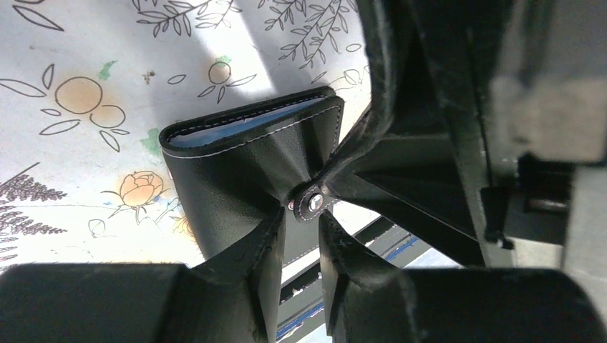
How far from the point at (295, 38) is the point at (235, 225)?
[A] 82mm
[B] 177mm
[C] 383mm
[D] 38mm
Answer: [A] 82mm
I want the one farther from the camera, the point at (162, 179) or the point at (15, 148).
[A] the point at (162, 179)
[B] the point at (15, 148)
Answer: [A] the point at (162, 179)
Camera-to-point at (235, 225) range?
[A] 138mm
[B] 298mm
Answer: [A] 138mm
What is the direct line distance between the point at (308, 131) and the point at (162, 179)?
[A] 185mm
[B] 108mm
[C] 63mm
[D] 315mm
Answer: [C] 63mm
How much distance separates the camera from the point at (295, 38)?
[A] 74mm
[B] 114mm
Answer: [B] 114mm
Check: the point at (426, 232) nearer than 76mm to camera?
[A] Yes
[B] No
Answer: [B] No
